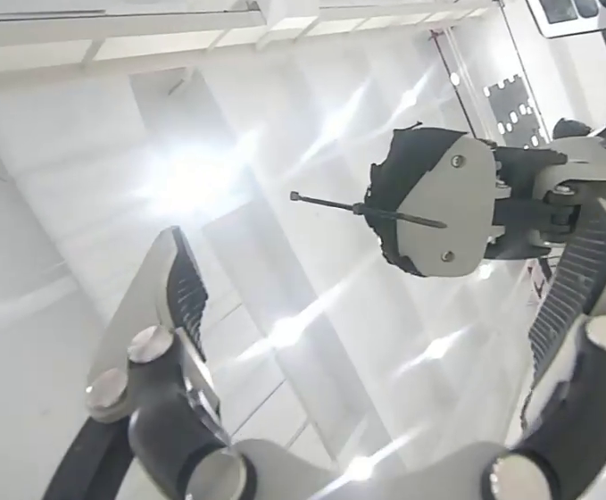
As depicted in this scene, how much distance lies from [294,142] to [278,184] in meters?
0.661

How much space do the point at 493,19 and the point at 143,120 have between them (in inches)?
228.14

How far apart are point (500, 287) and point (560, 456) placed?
23.238 feet

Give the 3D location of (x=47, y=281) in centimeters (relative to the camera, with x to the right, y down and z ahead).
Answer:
(-234.8, 24.9, 434.2)

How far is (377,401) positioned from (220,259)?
267.6 cm

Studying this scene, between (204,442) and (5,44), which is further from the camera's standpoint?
(5,44)

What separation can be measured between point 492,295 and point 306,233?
3.369 metres

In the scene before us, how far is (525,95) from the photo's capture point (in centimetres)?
597.4

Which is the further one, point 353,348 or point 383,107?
point 383,107

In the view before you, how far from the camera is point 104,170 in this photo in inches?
175.99

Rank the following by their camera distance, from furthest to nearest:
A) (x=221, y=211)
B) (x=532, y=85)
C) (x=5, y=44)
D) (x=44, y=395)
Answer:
(x=532, y=85)
(x=221, y=211)
(x=44, y=395)
(x=5, y=44)

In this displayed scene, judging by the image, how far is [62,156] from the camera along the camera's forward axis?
4309 millimetres

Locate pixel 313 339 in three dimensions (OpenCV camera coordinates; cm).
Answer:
(19.0, 107.1, 513.3)

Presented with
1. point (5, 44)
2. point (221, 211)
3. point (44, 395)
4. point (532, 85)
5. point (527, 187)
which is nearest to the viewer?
point (527, 187)

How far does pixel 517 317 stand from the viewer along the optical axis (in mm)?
6307

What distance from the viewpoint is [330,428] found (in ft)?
16.860

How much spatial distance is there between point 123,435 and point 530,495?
0.231 ft

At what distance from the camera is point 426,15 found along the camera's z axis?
616.0 cm

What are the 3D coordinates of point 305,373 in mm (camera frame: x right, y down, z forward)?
(93, 1454, 5074)

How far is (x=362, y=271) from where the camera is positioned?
5.386m

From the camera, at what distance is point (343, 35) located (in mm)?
5882

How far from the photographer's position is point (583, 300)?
72 millimetres

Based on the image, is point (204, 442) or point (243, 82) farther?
point (243, 82)
